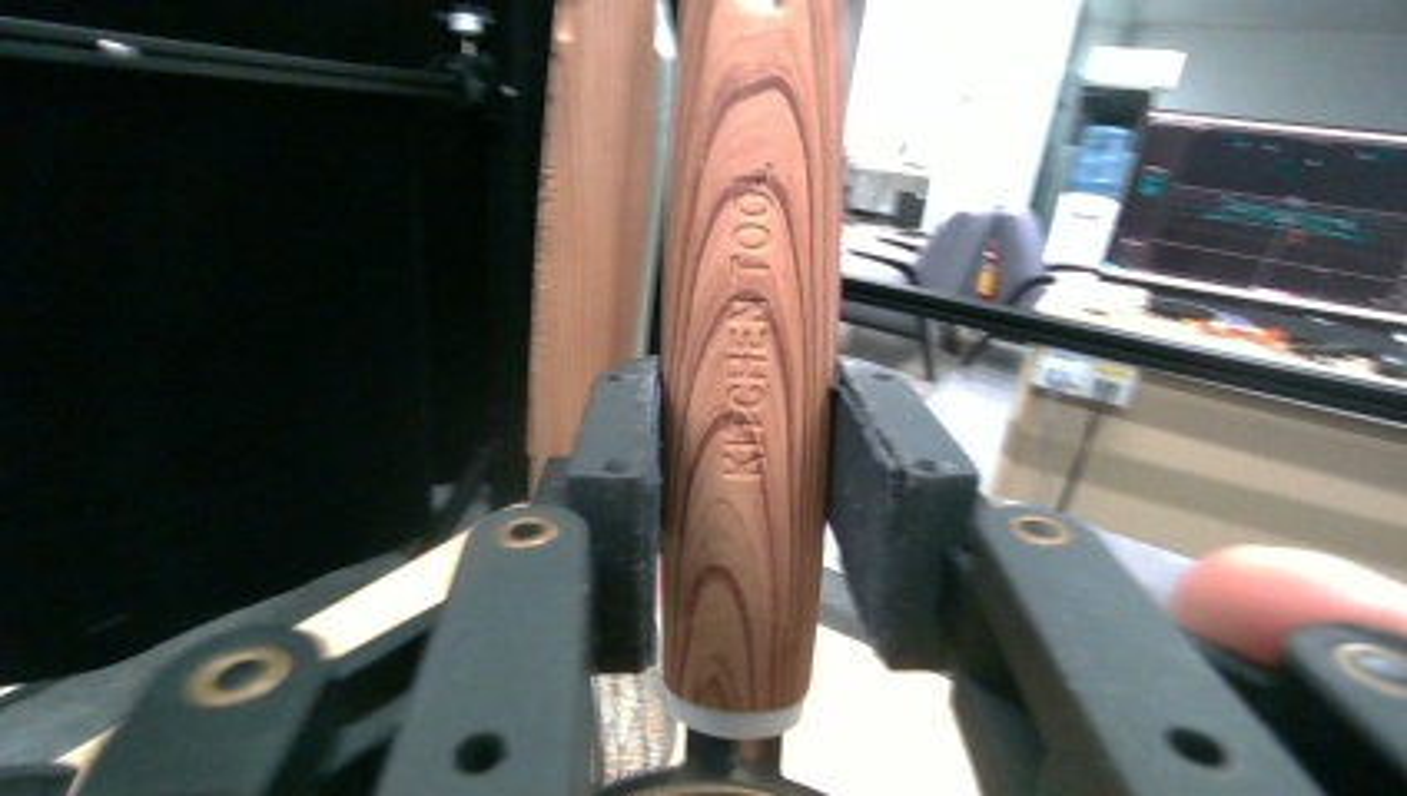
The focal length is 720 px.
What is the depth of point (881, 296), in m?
1.138
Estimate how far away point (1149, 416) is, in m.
1.361
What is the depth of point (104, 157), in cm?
87.6
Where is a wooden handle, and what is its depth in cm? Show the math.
Location: (754, 177)
Edge pixels: (662, 364), (832, 370)
Apparent size = sqrt((832 - 662)^2 + (370 - 364)^2) = 170 px
Physical size: about 2.3 cm
Depth = focal length * physical size / apparent size = 720 * 2.3 / 170 = 9.7 cm
